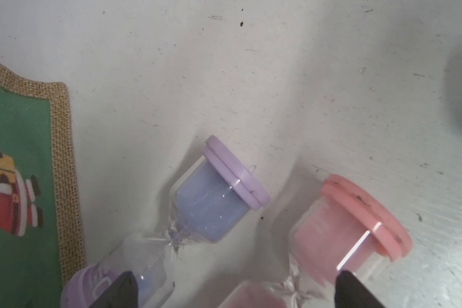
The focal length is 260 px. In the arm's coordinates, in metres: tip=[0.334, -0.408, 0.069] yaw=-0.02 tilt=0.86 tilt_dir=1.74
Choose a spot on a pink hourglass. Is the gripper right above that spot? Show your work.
Pink hourglass: pixel (338, 234)
Where the gripper would land: (238, 258)
Gap right in the picture ~ 0.048 m
Gap up in the picture ~ 0.012 m
Picture right, in the arm's axes = (cos(yaw), sin(yaw)) = (cos(-0.02), sin(-0.02)) = (1.000, -0.020)
Picture up, in the arm's axes = (-sin(yaw), cos(yaw)) = (0.020, 1.000)
Move = gap right * picture right + gap up * picture up = 0.048 * (1.000, -0.020) + 0.012 * (0.020, 1.000) = (0.048, 0.011) m
New position = tip + move = (0.334, -0.408) + (0.048, 0.011) = (0.382, -0.397) m
Distance to move = sqrt(0.048**2 + 0.011**2) = 0.049 m
Lined up (within 0.02 m)? 0.049 >= 0.02, so no
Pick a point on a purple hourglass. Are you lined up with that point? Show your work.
Purple hourglass: pixel (212, 198)
Where the gripper would land: (238, 258)
Gap right in the picture ~ -0.008 m
Gap up in the picture ~ 0.027 m
Picture right, in the arm's axes = (cos(yaw), sin(yaw)) = (cos(-0.02), sin(-0.02)) = (1.000, -0.020)
Picture up, in the arm's axes = (-sin(yaw), cos(yaw)) = (0.020, 1.000)
Move = gap right * picture right + gap up * picture up = -0.008 * (1.000, -0.020) + 0.027 * (0.020, 1.000) = (-0.007, 0.027) m
New position = tip + move = (0.334, -0.408) + (-0.007, 0.027) = (0.327, -0.381) m
Distance to move = sqrt((-0.007)**2 + 0.027**2) = 0.028 m
Lined up (within 0.02 m)? 0.028 >= 0.02, so no
